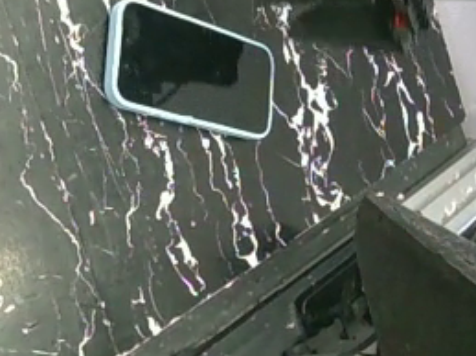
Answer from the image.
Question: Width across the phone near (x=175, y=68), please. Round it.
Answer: Probably around 8 cm.

